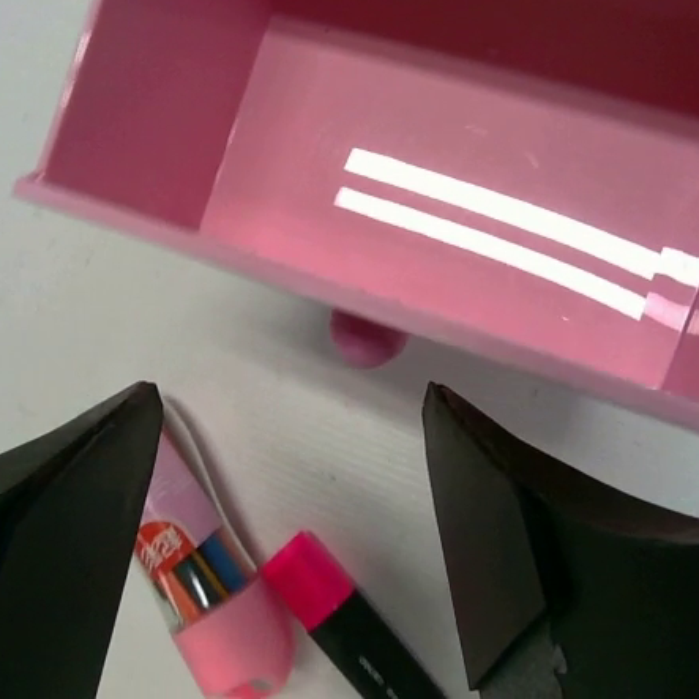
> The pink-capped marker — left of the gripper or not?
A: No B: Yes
A
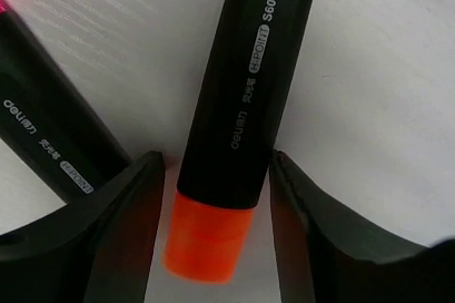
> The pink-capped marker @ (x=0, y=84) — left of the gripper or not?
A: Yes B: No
A
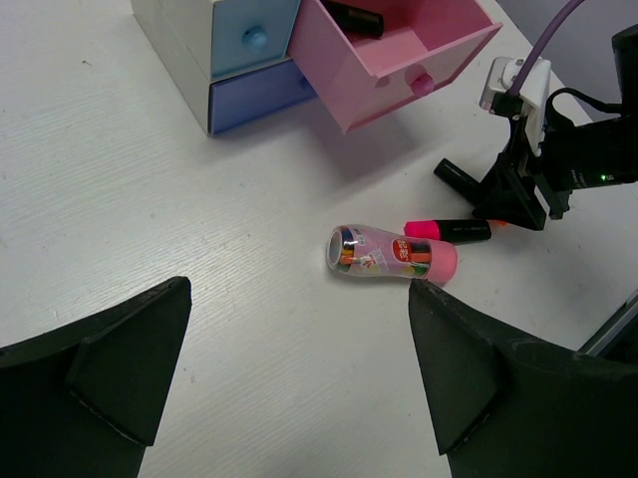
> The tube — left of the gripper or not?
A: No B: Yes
A
